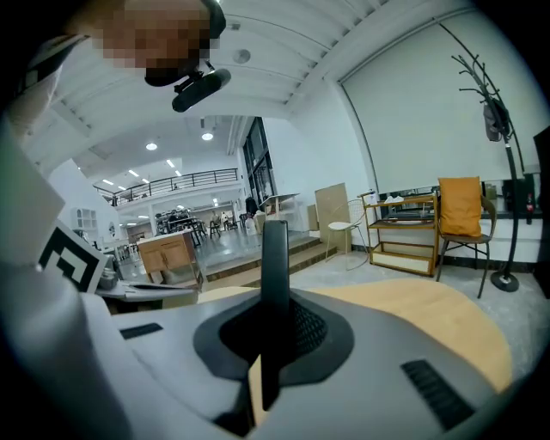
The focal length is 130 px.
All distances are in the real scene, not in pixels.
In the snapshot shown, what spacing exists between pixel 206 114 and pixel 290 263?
2.701 metres

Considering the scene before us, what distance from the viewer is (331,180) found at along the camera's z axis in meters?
1.874

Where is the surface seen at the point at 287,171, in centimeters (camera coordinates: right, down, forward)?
(23.9, -118.7, 287.7)

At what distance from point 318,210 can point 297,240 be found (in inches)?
24.86

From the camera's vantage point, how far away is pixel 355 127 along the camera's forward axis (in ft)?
4.363

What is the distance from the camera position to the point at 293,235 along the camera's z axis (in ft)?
7.915

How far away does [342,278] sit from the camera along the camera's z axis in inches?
45.87

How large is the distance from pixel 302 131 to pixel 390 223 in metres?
2.135

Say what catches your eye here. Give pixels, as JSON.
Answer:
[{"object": "orange chair", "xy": [461, 207]}]

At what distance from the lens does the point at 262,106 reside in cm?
195.7

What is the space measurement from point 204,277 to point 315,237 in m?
1.864

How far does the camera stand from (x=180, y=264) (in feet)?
4.082

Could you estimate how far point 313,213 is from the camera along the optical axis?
2363 mm

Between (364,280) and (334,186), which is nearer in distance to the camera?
(364,280)

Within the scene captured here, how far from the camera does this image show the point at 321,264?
62.27 inches

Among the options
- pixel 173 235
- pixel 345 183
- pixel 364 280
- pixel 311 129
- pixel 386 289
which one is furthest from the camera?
pixel 311 129

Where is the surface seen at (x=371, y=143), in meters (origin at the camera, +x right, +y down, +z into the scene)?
(1.247, -1.041, 1.333)

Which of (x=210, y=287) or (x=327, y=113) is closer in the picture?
(x=210, y=287)
